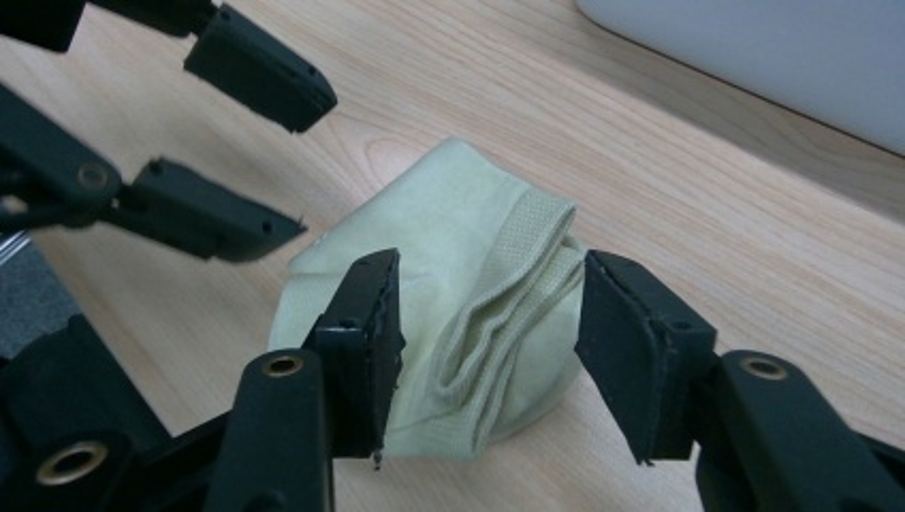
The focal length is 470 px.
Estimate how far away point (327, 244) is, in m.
0.158
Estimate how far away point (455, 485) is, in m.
0.137
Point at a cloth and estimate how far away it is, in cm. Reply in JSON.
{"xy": [477, 227], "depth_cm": 14.6}
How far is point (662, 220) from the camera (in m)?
0.163
